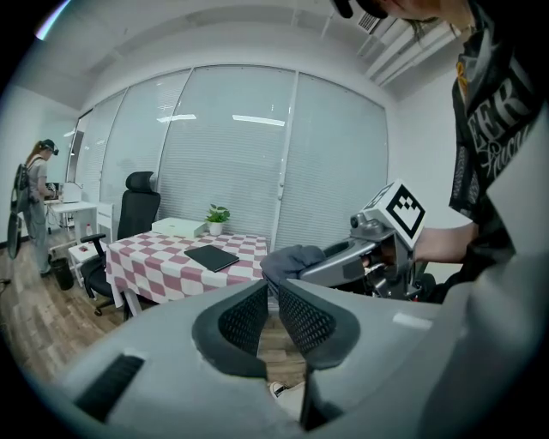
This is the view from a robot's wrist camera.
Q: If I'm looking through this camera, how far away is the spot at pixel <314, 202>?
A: 1.050 metres.
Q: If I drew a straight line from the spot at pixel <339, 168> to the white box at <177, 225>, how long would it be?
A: 1.336 metres.
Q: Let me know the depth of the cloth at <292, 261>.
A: 0.150 metres.
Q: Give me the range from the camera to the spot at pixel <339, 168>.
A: 1.038 metres.
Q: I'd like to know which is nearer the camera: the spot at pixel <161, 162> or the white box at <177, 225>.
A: The white box at <177, 225>.
